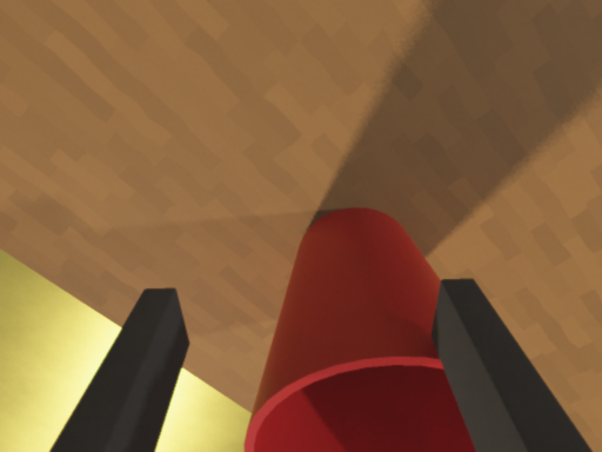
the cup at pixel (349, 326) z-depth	4.3 in
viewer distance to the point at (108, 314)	9.2 in
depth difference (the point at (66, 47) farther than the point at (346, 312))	1.7 in
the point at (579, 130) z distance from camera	6.7 in
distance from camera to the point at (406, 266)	5.5 in
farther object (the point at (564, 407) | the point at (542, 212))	the point at (564, 407)
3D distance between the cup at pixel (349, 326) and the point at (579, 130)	5.7 in
